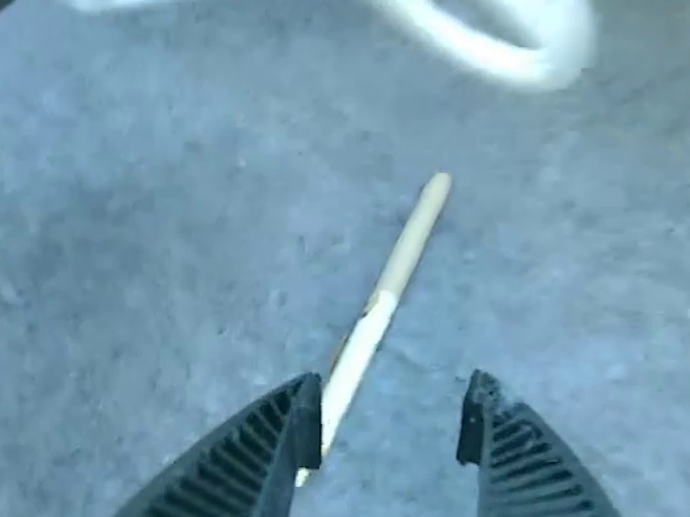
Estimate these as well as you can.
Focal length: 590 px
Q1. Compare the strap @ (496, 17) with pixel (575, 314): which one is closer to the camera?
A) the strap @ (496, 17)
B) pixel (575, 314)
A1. B) pixel (575, 314)

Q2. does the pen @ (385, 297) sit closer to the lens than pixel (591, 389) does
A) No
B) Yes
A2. A) No

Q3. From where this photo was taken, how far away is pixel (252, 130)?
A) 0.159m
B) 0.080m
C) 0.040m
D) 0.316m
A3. D) 0.316m

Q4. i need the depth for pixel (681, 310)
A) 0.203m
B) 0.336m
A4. A) 0.203m

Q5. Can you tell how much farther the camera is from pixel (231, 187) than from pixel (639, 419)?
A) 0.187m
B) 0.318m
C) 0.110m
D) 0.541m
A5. C) 0.110m

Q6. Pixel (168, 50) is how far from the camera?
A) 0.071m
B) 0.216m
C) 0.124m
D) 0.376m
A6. D) 0.376m

